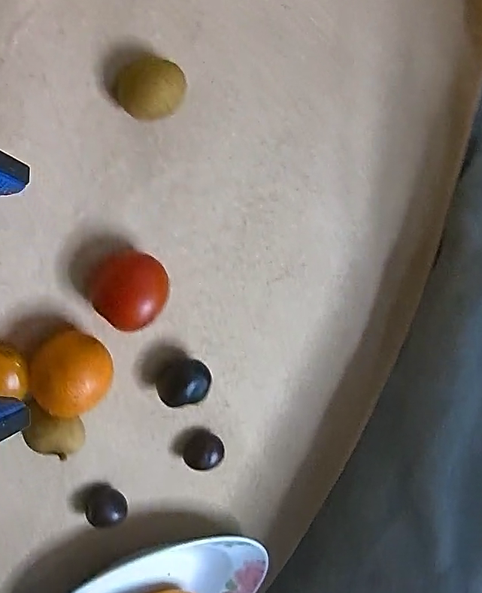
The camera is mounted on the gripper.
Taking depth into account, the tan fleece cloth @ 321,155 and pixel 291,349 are 0.112 m apart.
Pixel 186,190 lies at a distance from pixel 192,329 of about 0.070 m.
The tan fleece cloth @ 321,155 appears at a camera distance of 0.235 m.
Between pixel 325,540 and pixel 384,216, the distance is 0.242 m.
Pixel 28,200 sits 0.162 m from the camera.
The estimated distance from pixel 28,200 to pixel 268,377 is 0.170 m.
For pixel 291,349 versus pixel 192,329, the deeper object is pixel 291,349.
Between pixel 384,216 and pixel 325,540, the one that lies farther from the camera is pixel 325,540.
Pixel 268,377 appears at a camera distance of 0.272 m.
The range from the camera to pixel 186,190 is 0.200 m.
